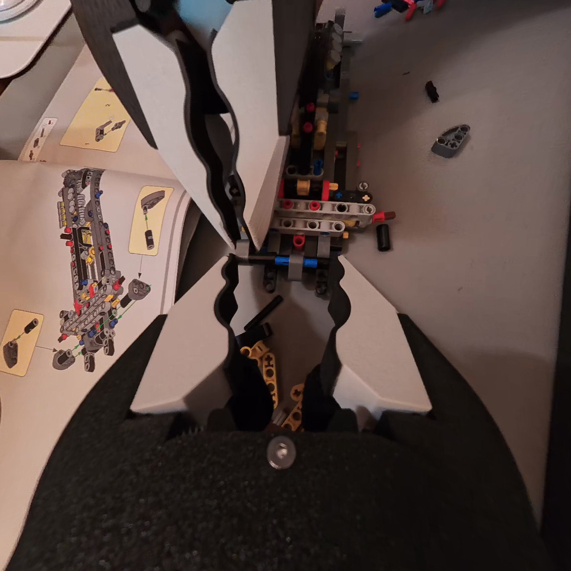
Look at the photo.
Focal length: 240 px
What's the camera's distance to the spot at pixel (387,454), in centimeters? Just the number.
4.9

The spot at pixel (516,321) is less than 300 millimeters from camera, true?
yes

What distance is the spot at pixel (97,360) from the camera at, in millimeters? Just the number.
154

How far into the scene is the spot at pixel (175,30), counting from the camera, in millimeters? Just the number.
100

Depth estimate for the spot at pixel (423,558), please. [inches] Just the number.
1.5

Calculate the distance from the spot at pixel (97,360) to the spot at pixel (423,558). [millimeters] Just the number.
184

